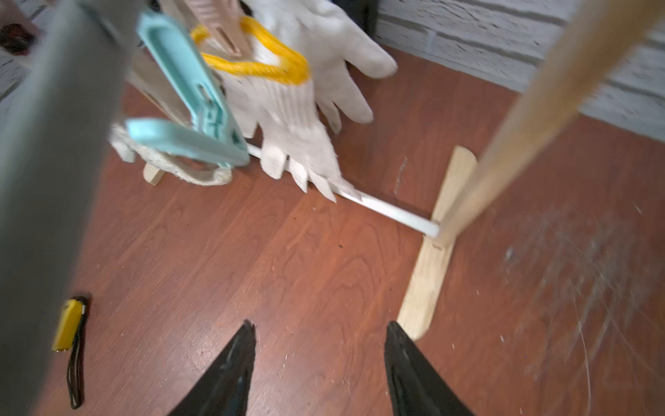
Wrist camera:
Input: Along the viewing direction, how far away is the spot at (530, 356), in inches? Round it. Just the number.
Output: 9
Input: Is the spot at (548, 294) at less than 19 inches from the camera?
Output: Yes.
Input: camera to the spot at (392, 387) longer than camera to the spot at (446, 361)?
Output: No.
Input: how far between the spot at (354, 231) and the spot at (301, 286)
(in inches) Round it. Just the number.
Output: 4
Input: Give me the depth of the spot at (301, 286). (in inches) Round it. Just the number.
Output: 11
Input: I'd like the distance from the camera to the spot at (354, 231). (in inches) Round it. Just the number.
Output: 12
